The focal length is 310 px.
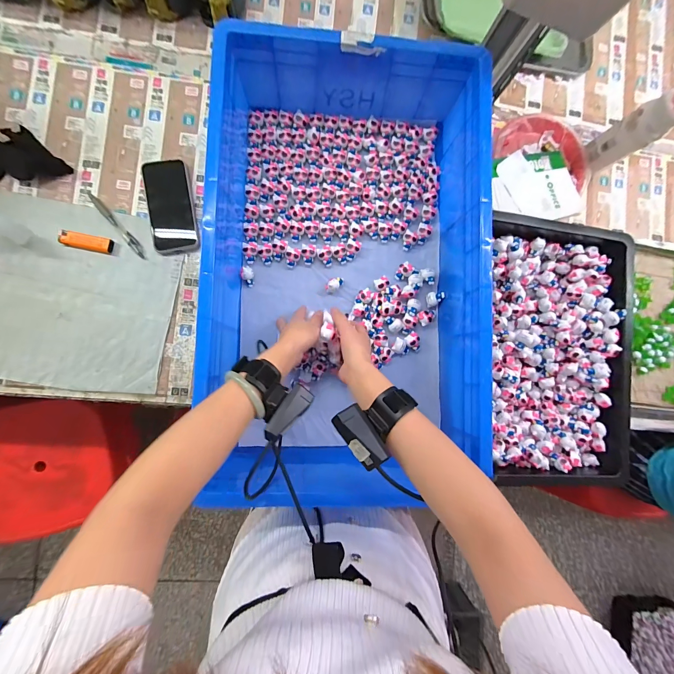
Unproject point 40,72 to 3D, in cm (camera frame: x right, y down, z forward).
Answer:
(-52.9, -47.2, 55.3)

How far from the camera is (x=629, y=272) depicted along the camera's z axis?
56.1 centimetres

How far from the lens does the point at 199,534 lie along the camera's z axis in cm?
127.2

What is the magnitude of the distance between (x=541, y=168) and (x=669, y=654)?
232.0 centimetres

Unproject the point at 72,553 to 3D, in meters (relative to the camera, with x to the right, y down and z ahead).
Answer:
(-0.179, 0.146, 0.209)

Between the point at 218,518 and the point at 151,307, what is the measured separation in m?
1.110

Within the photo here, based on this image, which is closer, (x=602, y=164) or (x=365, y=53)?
(x=365, y=53)

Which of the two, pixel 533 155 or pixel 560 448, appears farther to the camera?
pixel 533 155

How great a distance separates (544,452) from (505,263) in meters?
0.347

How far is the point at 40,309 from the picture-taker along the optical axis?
0.525 metres

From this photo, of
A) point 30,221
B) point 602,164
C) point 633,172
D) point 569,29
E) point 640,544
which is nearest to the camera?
point 569,29

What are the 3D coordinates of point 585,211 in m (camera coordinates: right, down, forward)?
(0.537, -0.272, 0.668)

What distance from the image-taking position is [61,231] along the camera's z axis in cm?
52.1

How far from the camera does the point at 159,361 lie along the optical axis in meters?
0.538

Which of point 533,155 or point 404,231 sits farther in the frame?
point 533,155

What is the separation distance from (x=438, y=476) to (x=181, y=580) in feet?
4.822

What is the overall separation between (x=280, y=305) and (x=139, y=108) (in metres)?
0.445

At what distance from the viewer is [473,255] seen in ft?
1.495

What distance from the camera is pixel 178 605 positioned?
122.6 cm

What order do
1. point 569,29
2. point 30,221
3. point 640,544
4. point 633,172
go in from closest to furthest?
point 569,29 → point 30,221 → point 633,172 → point 640,544

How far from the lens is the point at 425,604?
0.371 m

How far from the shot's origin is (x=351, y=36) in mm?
440

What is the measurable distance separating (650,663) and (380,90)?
8.407 feet
